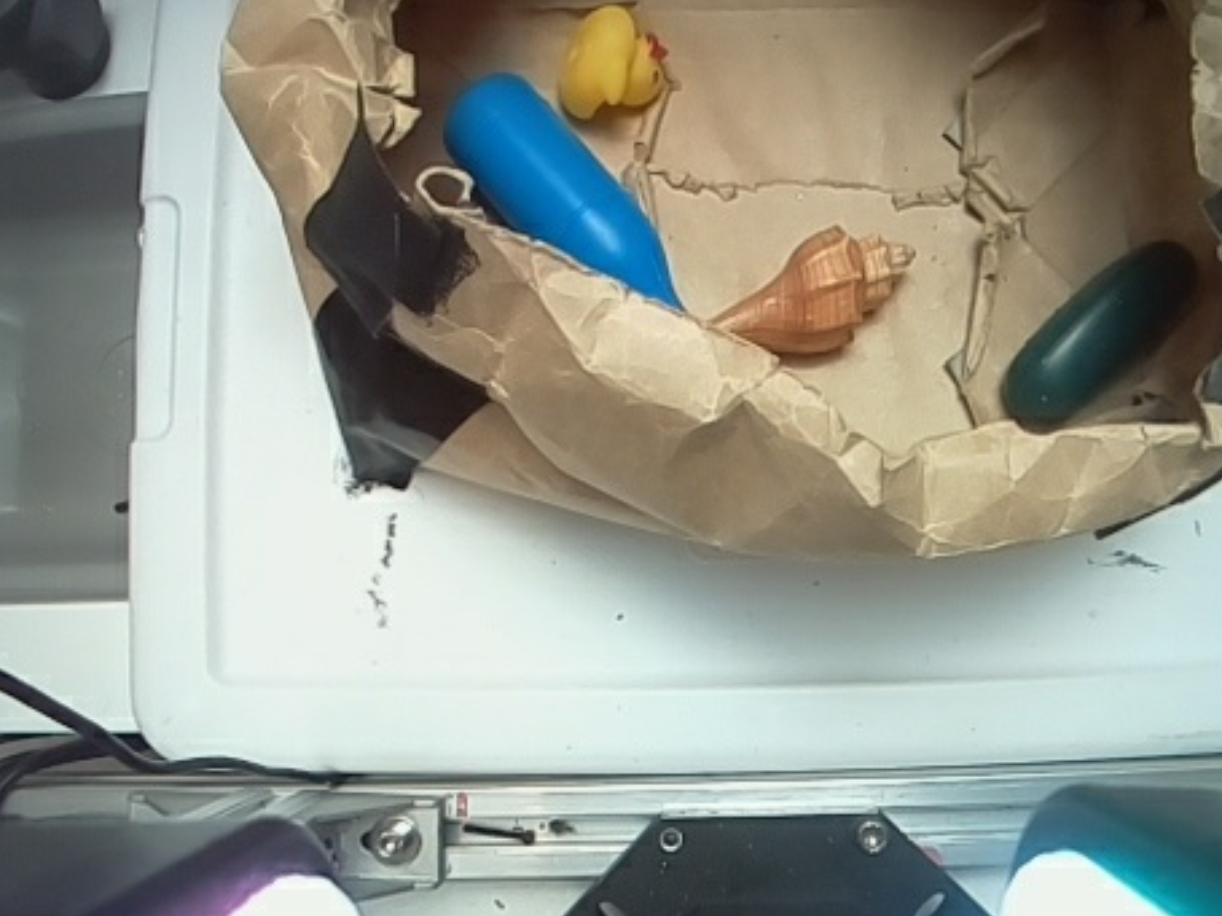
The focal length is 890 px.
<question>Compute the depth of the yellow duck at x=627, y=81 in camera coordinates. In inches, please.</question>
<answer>The camera is 10.9in from the yellow duck at x=627, y=81.</answer>
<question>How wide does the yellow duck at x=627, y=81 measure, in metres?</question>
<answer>0.030m or so.</answer>
